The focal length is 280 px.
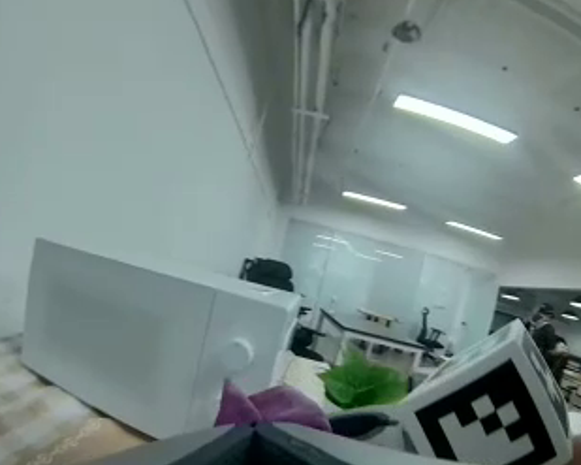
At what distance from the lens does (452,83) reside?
10.335 feet

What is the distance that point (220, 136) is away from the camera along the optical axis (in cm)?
198.2

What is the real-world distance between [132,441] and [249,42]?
2526 millimetres

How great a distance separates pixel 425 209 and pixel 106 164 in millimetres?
6063

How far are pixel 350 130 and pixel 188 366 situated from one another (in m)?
4.910

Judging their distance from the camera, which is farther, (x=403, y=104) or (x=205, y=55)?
(x=403, y=104)

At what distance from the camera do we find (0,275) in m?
0.494

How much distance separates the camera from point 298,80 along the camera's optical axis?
8.226 ft

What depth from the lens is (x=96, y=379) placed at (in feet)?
1.082

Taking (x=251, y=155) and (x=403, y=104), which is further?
(x=251, y=155)

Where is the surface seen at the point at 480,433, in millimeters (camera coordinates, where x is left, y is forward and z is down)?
(-92, 100, 87)

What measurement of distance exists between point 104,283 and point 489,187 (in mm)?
6023

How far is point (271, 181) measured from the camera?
4342 millimetres

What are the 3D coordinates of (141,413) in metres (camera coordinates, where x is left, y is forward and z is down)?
(0.209, 0.315, 0.254)

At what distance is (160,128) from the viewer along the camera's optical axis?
3.907 feet

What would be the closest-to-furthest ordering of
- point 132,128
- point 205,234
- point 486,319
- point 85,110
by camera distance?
point 85,110 → point 132,128 → point 205,234 → point 486,319

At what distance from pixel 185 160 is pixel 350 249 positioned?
4504mm

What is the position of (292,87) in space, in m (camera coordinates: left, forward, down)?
(-0.053, 3.313, -1.720)

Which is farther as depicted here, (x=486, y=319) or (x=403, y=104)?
(x=486, y=319)

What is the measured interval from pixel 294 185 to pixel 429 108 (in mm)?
2988

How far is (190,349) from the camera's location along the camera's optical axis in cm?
32.4

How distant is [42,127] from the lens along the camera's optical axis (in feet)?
1.899

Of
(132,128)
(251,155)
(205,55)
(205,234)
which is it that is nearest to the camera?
(132,128)
